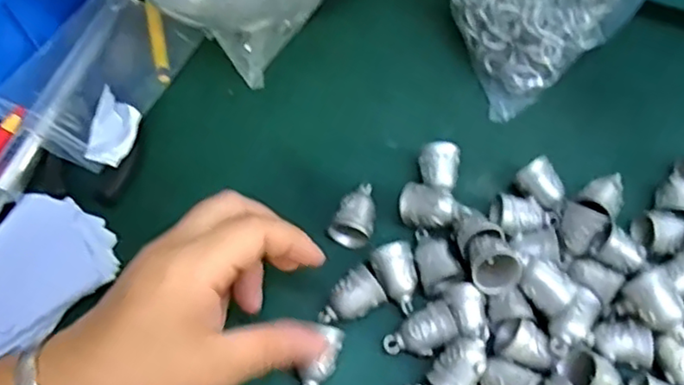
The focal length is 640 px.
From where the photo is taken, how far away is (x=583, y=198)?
0.365m

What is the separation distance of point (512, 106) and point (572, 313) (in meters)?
0.145

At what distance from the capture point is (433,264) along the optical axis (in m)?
0.345

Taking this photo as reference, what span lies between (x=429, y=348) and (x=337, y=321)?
0.051 meters

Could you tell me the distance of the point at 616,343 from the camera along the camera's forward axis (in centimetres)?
32.7

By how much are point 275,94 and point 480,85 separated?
0.443ft

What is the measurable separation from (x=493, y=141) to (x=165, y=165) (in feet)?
0.670

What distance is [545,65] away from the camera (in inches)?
15.66

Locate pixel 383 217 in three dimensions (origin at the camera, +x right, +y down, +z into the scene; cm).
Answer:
(2.4, 1.4, 36.8)

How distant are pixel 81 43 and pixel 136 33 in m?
0.035

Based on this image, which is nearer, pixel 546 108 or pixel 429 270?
pixel 429 270

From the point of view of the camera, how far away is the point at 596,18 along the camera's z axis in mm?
391

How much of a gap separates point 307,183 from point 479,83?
13.3 cm

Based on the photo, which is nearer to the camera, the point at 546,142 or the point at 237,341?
the point at 237,341

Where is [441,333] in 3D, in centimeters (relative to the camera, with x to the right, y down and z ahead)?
(5.1, 7.3, 32.7)

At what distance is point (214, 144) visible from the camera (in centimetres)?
39.8

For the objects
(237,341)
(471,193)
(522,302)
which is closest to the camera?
(237,341)

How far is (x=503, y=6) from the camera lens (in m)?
0.397

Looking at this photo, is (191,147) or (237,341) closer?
(237,341)

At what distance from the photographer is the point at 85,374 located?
9.73 inches

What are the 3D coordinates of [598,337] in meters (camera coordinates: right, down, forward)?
(0.135, 0.076, 0.333)

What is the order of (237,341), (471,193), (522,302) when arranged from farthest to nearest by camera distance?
(471,193) → (522,302) → (237,341)

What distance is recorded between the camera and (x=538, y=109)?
16.21 inches
